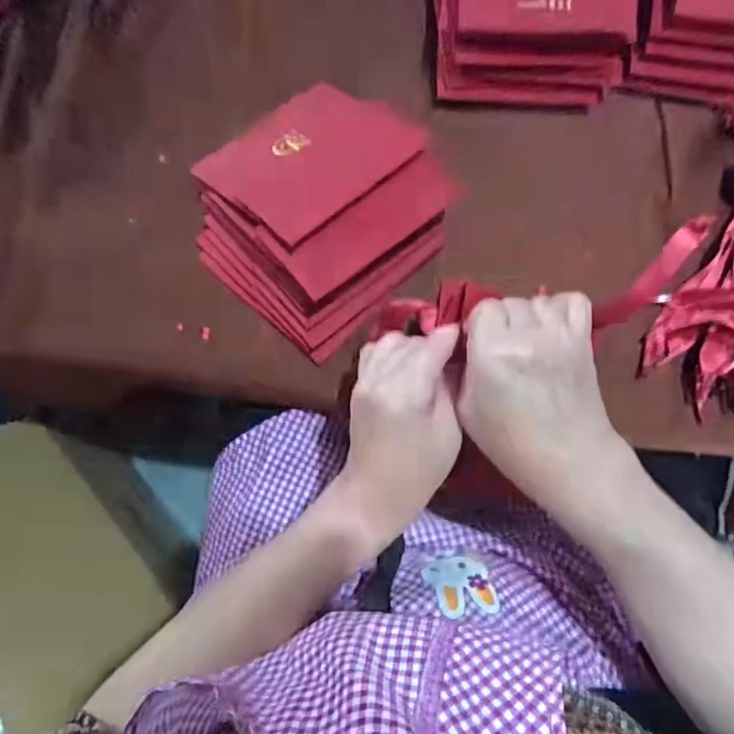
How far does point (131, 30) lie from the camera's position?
0.524 metres

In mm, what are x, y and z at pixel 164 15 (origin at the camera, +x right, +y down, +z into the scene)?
(-197, -342, 530)

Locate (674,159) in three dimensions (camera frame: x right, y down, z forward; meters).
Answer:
(0.287, -0.194, 0.509)

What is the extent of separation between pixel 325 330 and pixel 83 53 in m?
0.368

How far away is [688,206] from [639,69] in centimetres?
13.3

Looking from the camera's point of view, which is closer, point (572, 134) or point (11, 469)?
point (572, 134)

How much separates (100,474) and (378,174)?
64.5 centimetres

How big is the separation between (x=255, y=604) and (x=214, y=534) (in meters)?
0.146

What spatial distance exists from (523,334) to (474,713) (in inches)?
7.18

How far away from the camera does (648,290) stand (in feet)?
1.448

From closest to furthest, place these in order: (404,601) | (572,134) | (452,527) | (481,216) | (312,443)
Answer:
(404,601) → (452,527) → (312,443) → (572,134) → (481,216)

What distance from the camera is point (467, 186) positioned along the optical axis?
24.75 inches

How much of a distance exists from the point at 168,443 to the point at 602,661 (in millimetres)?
696

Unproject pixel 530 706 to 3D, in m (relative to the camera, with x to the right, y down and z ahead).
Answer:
(0.068, 0.141, 0.225)

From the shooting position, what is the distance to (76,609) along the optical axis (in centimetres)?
88.0

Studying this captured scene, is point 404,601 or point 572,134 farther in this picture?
point 572,134

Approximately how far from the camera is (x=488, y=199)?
0.631 meters

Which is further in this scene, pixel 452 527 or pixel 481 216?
pixel 481 216

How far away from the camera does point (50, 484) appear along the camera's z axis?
83.6 cm

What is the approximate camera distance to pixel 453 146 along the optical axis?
613 millimetres

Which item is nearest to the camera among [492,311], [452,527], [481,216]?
[492,311]

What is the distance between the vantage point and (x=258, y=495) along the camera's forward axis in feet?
1.406

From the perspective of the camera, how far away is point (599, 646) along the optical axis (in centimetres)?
35.4
